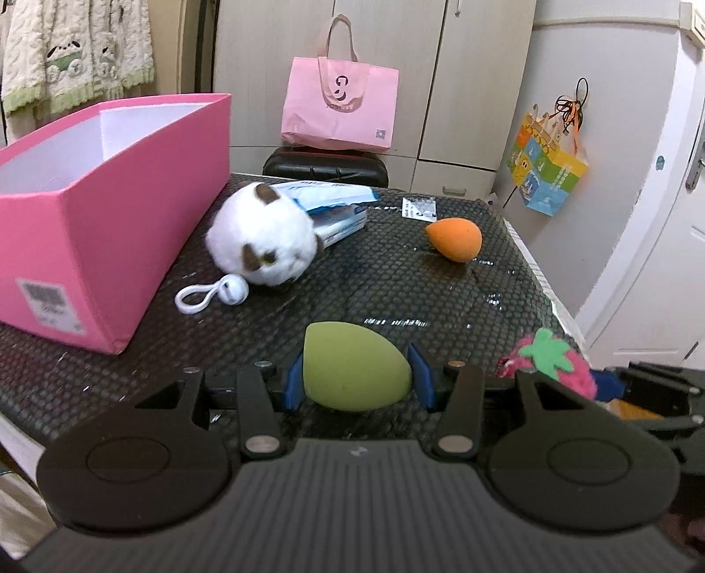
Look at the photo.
Depth reading at the spot at <491, 338>?
Answer:
22.4 centimetres
Work out how far the spot at <103, 224> is from the camera's viewpoint.
Answer:
13.3 centimetres
Please report the distance between the lens and the spot at <145, 124>.
Answer:
31.8 centimetres
Give the depth of the spot at <135, 243> relative to the camera.
Answer:
17.3 centimetres
Judging from the image, how far is the spot at <156, 346> from the spot at <135, 213>?
Answer:
8.4 centimetres
As seen in the photo, which lies farther from the camera: the spot at <135, 213> or the spot at <255, 394>?
Answer:
The spot at <135, 213>
Is the separation between the spot at <156, 346> and the camera under 9 centimetres? Write 1 for yes and 0 for no.
Answer:
0
